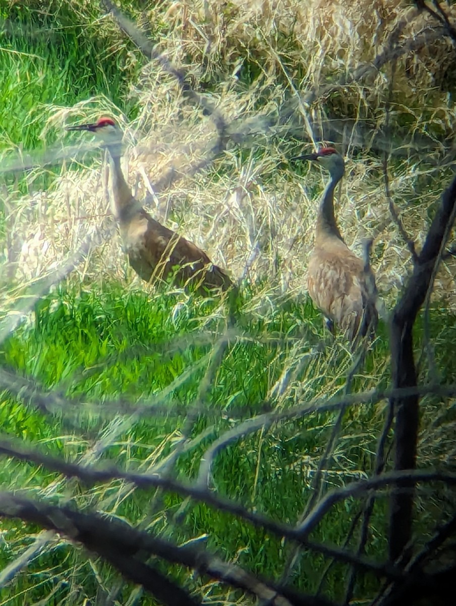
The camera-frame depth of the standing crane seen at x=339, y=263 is 13.9 feet.
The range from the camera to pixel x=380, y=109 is 14.9 feet.
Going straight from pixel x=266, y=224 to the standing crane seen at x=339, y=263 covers 1.4 feet.
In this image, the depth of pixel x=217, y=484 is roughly 13.3 feet.
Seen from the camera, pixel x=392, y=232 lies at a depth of 14.5 feet.
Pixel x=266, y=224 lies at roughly 14.9 feet from the camera.
